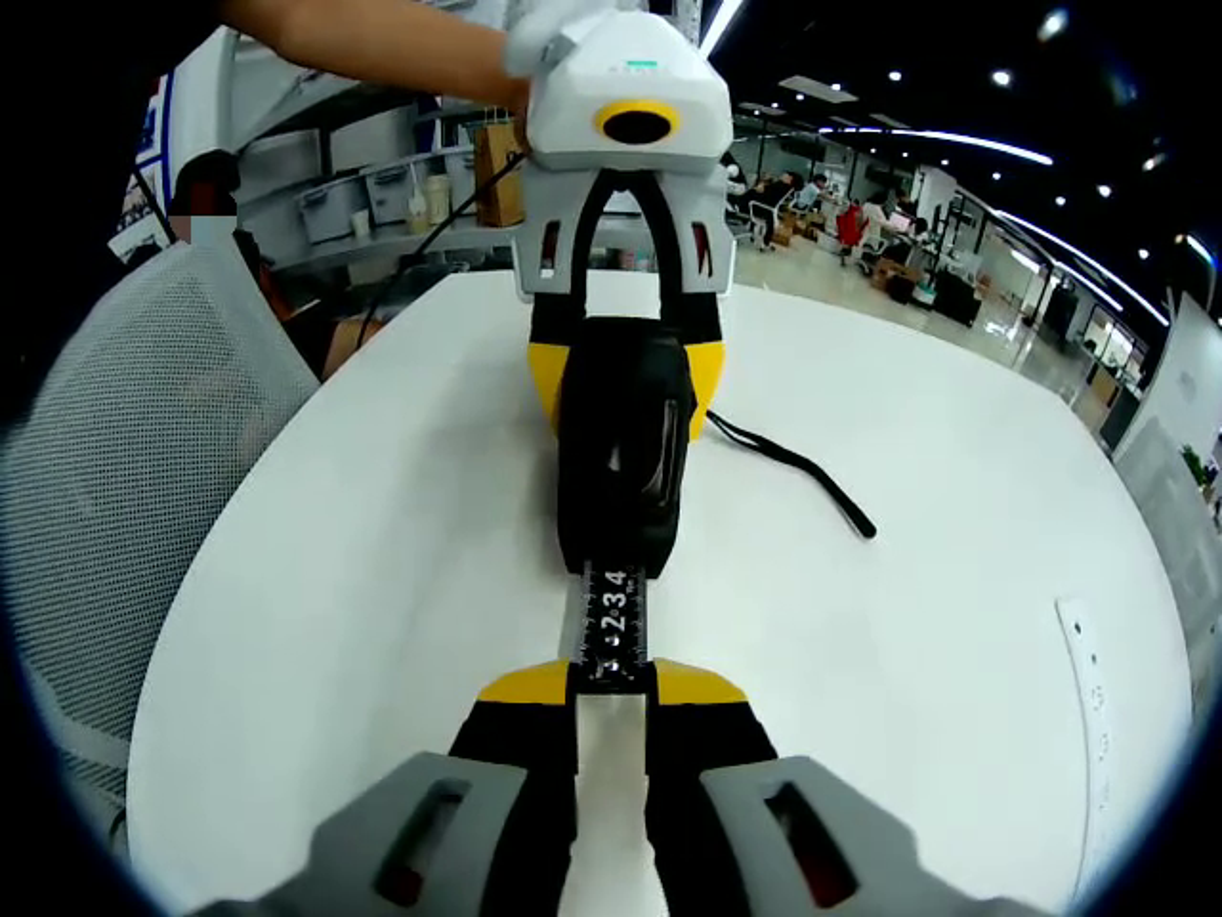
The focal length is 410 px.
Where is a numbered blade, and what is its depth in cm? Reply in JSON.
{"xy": [613, 658], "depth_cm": 12.4}
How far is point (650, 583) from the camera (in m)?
0.169
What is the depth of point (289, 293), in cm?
105.5
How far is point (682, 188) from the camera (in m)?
0.144
